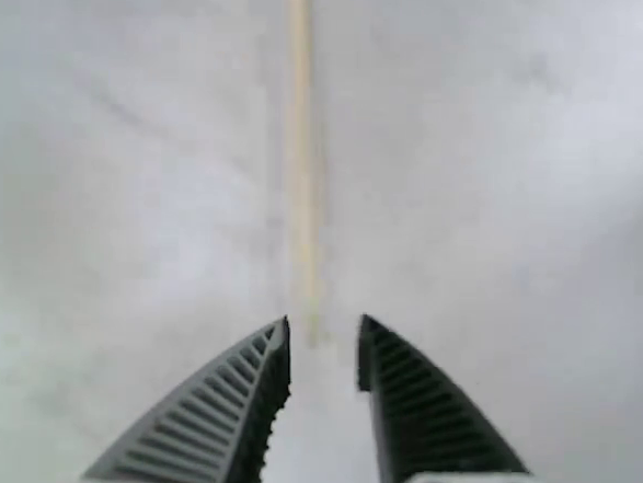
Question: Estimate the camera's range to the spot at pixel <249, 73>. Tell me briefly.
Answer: Roughly 146 millimeters from the viewpoint.

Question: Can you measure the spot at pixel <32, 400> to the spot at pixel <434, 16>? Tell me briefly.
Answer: approx 193 millimeters

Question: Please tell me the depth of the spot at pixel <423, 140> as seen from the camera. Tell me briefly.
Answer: Roughly 150 millimeters from the viewpoint.

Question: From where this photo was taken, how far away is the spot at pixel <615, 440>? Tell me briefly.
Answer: Looks like 179 millimeters.

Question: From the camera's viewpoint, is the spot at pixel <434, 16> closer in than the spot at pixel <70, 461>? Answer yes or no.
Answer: Yes

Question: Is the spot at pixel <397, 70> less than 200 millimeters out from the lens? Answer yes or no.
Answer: Yes

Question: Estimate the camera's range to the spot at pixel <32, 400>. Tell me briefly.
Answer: 188 millimeters, roughly.

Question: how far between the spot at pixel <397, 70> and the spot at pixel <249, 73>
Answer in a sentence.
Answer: It's about 43 millimeters.

